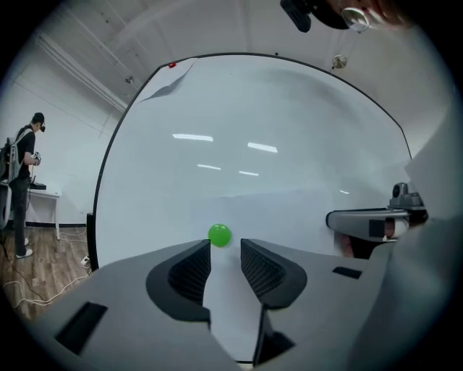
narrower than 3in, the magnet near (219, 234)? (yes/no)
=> yes
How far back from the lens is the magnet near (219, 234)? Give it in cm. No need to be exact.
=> 14cm
